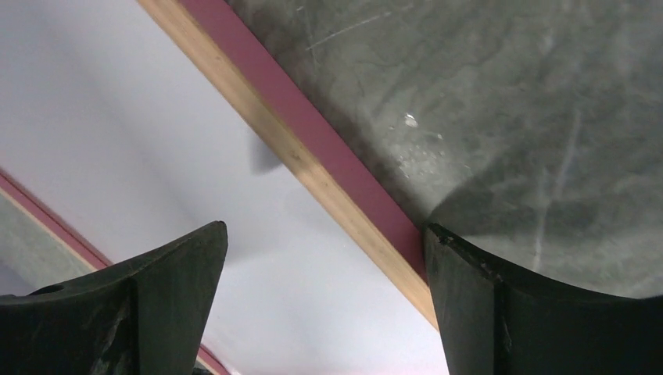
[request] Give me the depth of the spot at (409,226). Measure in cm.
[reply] The estimated depth of the spot at (409,226) from the camera is 14.9 cm.
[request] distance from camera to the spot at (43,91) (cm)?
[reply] The image puts the spot at (43,91) at a depth of 22.0 cm.
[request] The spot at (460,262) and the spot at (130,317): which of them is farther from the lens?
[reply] Between the spot at (130,317) and the spot at (460,262), the one that lies farther from the camera is the spot at (460,262).
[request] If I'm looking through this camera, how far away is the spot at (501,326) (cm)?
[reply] The spot at (501,326) lies at roughly 7.7 cm from the camera.
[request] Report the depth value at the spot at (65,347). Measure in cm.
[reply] The image puts the spot at (65,347) at a depth of 6.1 cm.
